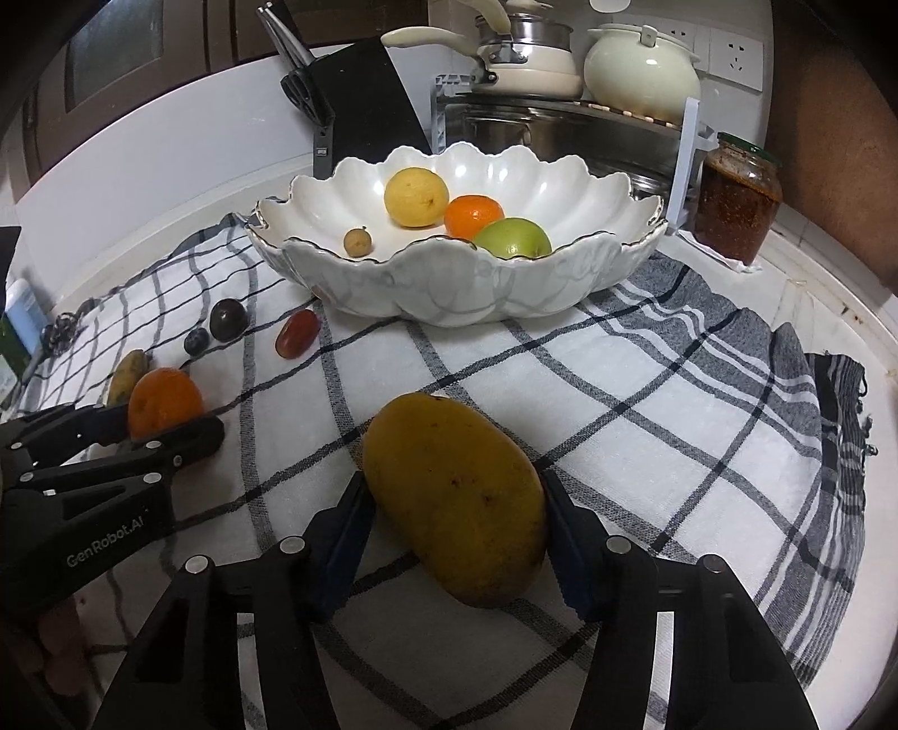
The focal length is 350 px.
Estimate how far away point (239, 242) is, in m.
0.330
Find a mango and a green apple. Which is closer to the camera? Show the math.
Mango: pixel (463, 495), depth ≈ 9.3 cm
Green apple: pixel (509, 237), depth ≈ 17.1 cm
Compare the depths: 9.3 < 17.1
Closer to the camera: mango
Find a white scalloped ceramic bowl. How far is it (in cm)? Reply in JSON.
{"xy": [425, 274], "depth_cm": 12.7}
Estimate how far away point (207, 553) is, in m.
0.106
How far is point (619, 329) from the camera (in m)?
0.196
